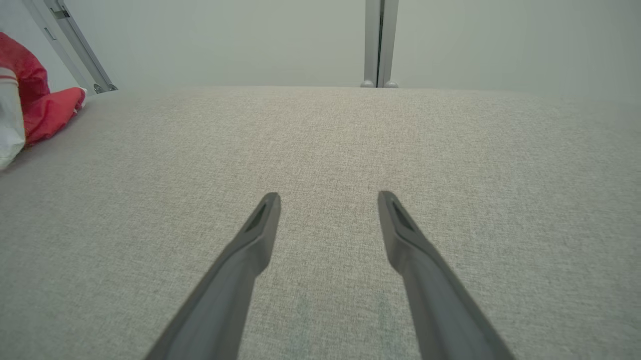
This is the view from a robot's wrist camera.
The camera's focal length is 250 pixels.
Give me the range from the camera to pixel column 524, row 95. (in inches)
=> roughly 12.7 inches
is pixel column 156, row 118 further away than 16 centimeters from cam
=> yep
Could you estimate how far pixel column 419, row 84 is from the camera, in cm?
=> roughly 68.2 centimeters
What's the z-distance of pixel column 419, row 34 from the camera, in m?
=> roughly 0.601 meters
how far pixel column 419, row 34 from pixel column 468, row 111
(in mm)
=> roughly 415 millimeters
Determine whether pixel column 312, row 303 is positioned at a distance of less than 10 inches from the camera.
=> yep
